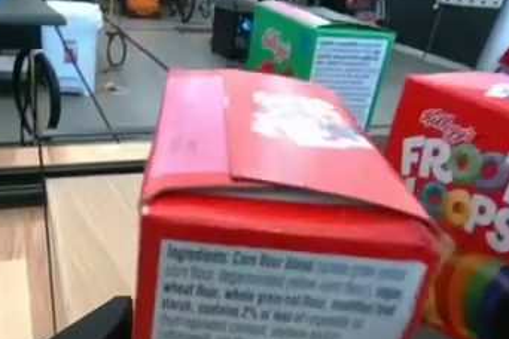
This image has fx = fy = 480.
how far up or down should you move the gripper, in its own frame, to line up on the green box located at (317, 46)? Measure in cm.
6.0cm up
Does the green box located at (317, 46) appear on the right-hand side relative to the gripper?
yes
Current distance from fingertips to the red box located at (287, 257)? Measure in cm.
4.6cm
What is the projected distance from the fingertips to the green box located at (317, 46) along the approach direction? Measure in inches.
5.4in
